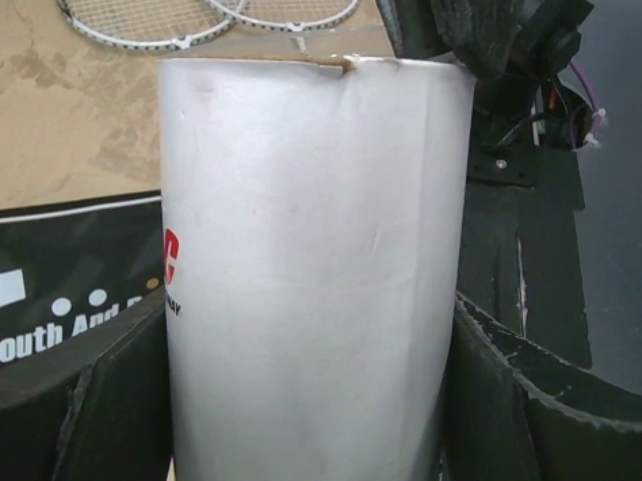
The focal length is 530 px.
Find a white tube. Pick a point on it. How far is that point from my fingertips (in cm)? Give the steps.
Where the fingertips would meet: pixel (312, 294), depth: about 14.8 cm
White tube: pixel (313, 175), depth: about 8.0 cm
Ahead = object depth - fingertip depth = 8.0 - 14.8 = -6.8 cm
Right of the fingertips: about 0.4 cm
Down from the fingertips: about -2.9 cm
Straight-line distance = sqrt(ahead^2 + right^2 + down^2) = sqrt((-6.8)^2 + 0.4^2 + (-2.9)^2) = 7.4 cm
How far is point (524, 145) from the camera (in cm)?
48.9
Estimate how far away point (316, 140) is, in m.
0.079
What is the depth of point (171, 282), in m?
0.098
